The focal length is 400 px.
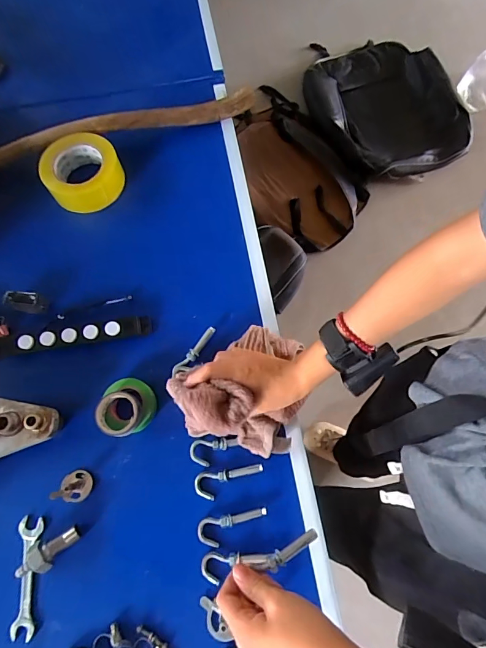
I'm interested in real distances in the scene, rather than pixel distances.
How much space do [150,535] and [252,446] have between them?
0.537 feet

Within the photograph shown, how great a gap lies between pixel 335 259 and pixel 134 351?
1.08 meters

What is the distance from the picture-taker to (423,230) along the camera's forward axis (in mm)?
1522

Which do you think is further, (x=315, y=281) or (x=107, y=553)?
(x=315, y=281)

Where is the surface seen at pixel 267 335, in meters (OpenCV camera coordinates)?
(0.033, 0.015, 0.545)

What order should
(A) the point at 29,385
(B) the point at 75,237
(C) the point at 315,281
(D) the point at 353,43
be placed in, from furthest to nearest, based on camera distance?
(D) the point at 353,43
(C) the point at 315,281
(B) the point at 75,237
(A) the point at 29,385

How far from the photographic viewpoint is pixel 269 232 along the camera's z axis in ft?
4.64

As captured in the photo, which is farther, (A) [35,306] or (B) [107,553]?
(A) [35,306]

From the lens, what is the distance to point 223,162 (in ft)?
2.30

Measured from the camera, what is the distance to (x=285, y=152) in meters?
1.61

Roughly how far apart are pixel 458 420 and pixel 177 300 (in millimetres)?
395

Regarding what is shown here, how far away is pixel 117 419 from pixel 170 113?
0.51 metres

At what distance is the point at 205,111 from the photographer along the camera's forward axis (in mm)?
692

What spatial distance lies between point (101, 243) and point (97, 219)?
49 millimetres

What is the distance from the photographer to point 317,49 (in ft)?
6.00

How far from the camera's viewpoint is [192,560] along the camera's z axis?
48.5cm

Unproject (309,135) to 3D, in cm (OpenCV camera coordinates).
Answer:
(26.7, -75.4, 161.3)

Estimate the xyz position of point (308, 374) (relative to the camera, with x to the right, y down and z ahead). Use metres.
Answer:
(0.074, 0.057, 0.457)

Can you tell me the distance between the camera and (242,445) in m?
0.52

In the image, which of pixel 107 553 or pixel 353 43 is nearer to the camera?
pixel 107 553

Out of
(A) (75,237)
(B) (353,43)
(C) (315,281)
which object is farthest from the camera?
(B) (353,43)

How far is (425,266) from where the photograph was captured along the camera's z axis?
0.37 metres

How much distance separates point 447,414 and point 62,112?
0.81m
